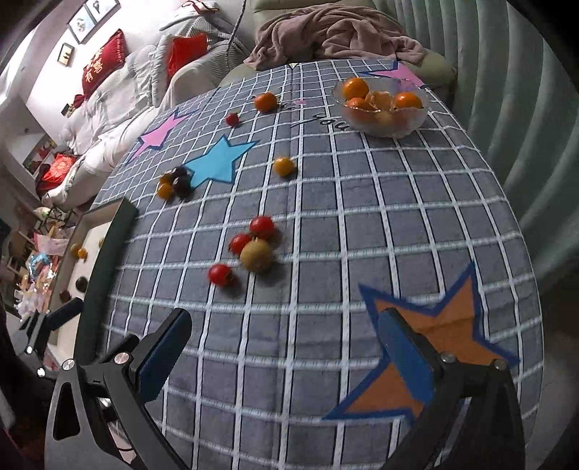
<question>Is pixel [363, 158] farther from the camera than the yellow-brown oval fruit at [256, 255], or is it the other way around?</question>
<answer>pixel [363, 158]</answer>
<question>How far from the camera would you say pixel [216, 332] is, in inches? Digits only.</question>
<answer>6.7</answer>
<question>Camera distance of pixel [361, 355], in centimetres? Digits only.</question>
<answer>13.5</answer>
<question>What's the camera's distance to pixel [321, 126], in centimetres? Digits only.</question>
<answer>26.5</answer>
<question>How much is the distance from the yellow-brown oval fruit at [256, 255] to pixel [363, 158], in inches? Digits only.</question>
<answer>6.1</answer>
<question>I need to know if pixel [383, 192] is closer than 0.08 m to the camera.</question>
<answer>No.</answer>
